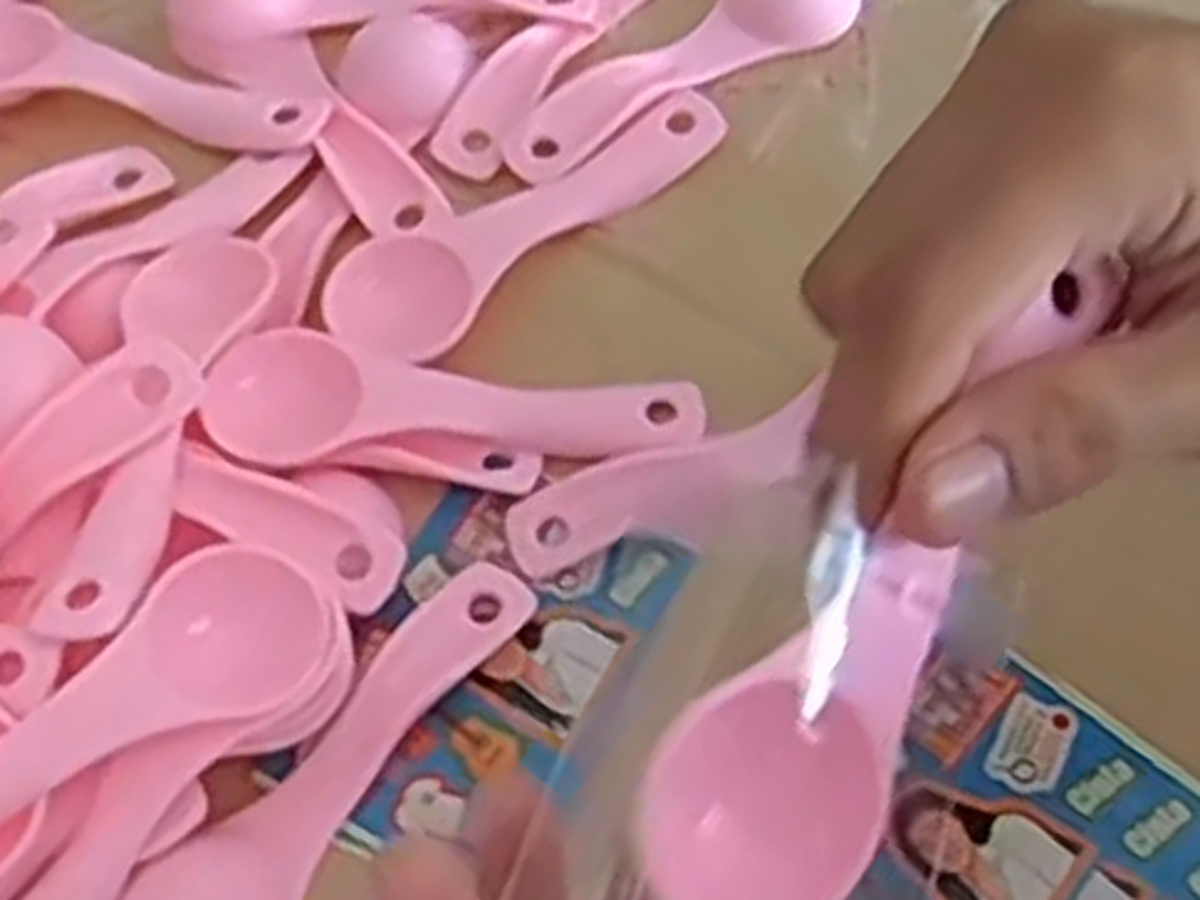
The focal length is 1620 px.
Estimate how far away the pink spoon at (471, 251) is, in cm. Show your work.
Edge pixels: (326, 329), (726, 130)
Physical size parallel to the image plane: about 11.1 cm
Apparent size = sqrt((726 - 326)^2 + (329 - 130)^2) = 447 px
Distance from the camera = focal length * physical size / apparent size = 1620 * 11.1 / 447 = 40.2 cm
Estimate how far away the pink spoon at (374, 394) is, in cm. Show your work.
Edge pixels: (200, 401), (703, 401)
Physical size parallel to the image plane: about 11.8 cm
Apparent size = 703 - 200 = 503 px
Distance from the camera = focal length * physical size / apparent size = 1620 * 11.8 / 503 = 38.0 cm
